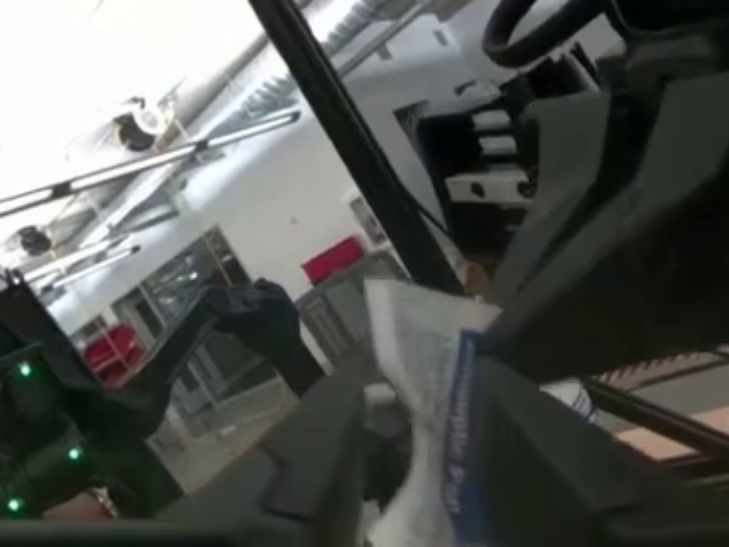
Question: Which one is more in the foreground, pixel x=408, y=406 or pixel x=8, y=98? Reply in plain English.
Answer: Weighing pixel x=408, y=406 against pixel x=8, y=98 for camera distance, the nearer is pixel x=408, y=406.

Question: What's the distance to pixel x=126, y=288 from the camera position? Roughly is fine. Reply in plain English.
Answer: In camera coordinates, pixel x=126, y=288 has a depth of 528 cm.

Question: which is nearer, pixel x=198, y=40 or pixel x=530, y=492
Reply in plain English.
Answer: Comparing pixel x=198, y=40 and pixel x=530, y=492, the smaller distance from the camera belongs to pixel x=530, y=492.

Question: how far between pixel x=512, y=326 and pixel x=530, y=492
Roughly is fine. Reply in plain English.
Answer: The direct distance between pixel x=512, y=326 and pixel x=530, y=492 works out to 5 cm.

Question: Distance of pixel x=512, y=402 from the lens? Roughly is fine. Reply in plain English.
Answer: From the lens, pixel x=512, y=402 is about 9 cm away.

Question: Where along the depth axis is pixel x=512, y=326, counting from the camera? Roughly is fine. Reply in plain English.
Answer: Looking through the camera, pixel x=512, y=326 is about 12 cm away.

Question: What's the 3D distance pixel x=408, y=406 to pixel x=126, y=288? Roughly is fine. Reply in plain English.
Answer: The distance of pixel x=408, y=406 from pixel x=126, y=288 is about 553 cm.

